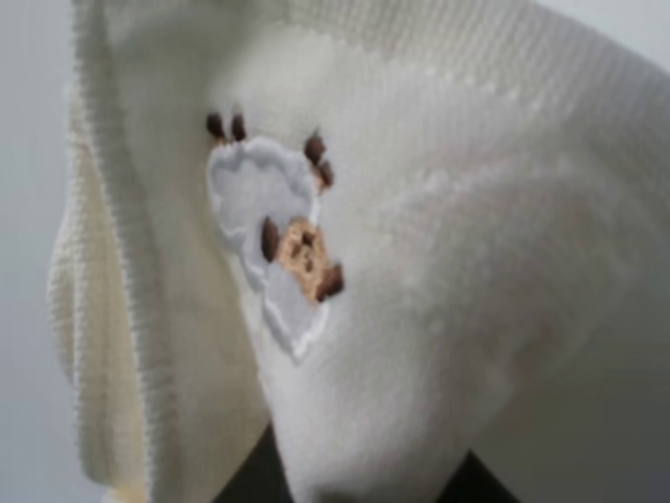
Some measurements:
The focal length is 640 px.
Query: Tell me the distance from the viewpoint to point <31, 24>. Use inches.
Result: Around 13.4 in
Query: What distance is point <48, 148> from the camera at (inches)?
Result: Around 13.3 in
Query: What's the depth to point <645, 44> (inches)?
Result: Around 6.5 in
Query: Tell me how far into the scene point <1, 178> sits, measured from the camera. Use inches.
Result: Around 14.6 in
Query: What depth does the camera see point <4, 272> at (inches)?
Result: Around 14.7 in
